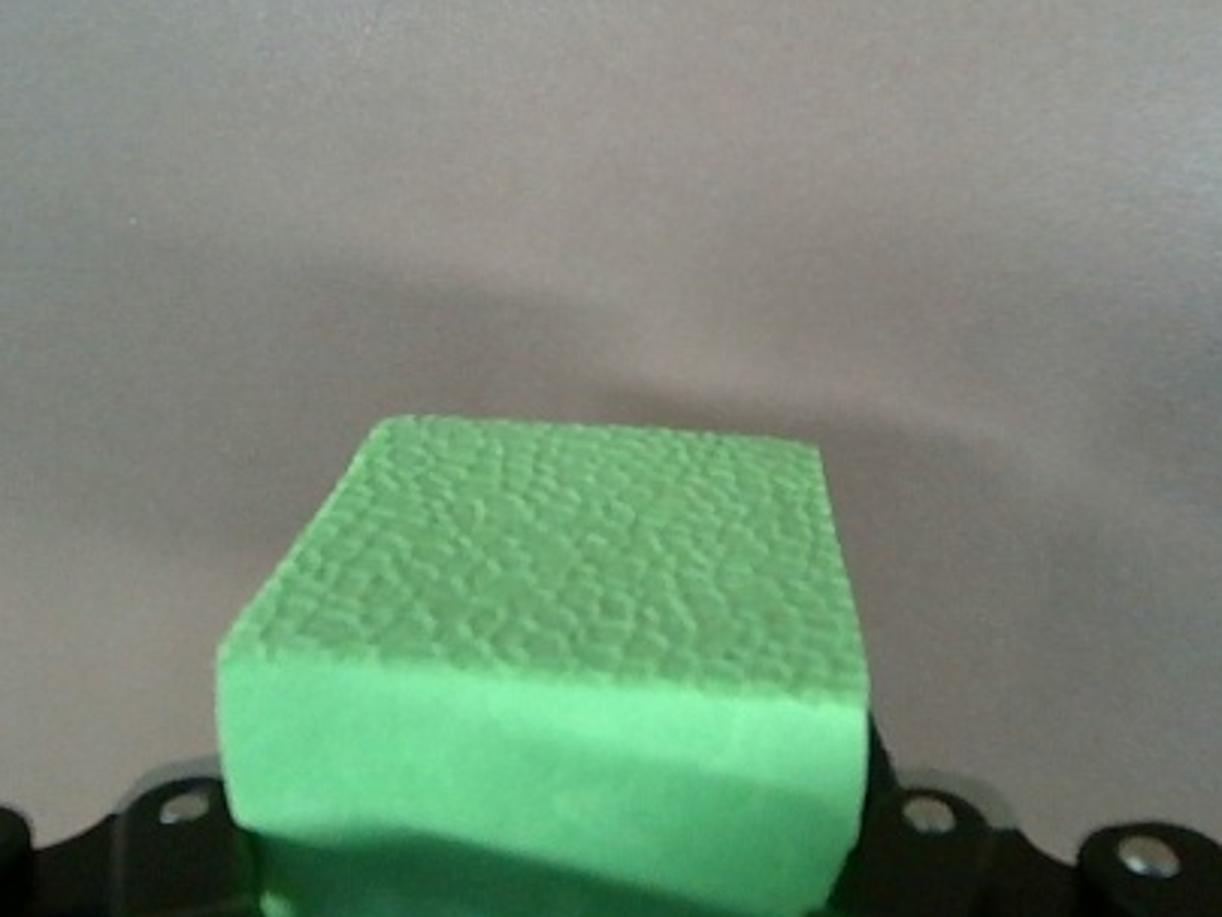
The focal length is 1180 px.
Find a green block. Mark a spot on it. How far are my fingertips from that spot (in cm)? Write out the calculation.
Where the fingertips would meet: pixel (589, 738), depth ~ 16.4 cm
Green block: pixel (555, 646), depth ~ 10.6 cm
Ahead = object depth - fingertip depth = 10.6 - 16.4 = -5.8 cm
Right of the fingertips ~ 0.1 cm
Down from the fingertips ~ -3.0 cm
Straight-line distance = sqrt(ahead**2 + right**2 + down**2) = sqrt((-5.8)**2 + 0.1**2 + (-3.0)**2) = 6.5 cm
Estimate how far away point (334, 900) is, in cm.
10.8
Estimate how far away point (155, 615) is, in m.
0.243
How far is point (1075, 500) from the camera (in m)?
0.222
